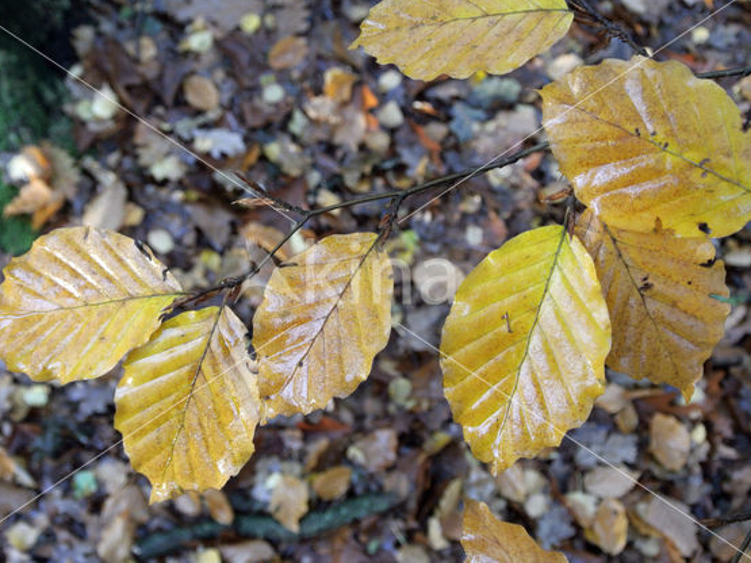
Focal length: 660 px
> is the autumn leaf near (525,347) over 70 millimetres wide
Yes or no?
no
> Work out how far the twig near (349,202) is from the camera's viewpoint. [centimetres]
It's about 20.4 centimetres away.
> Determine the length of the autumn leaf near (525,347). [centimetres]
7.7 centimetres or so.
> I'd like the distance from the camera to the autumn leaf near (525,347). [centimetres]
It's about 20.1 centimetres away.
